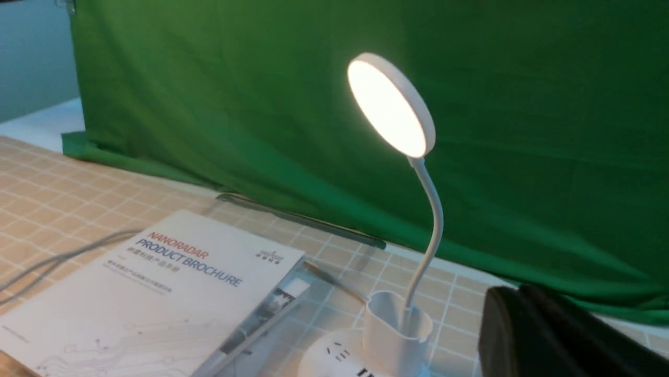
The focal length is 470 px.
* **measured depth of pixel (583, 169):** 58.2 cm.
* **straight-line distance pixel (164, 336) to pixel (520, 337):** 44.2 cm.
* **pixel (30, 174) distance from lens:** 77.2 cm.
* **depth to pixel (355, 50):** 62.4 cm.
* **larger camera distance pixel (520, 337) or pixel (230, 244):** Pixel (230, 244).
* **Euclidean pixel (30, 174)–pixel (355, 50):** 56.6 cm.
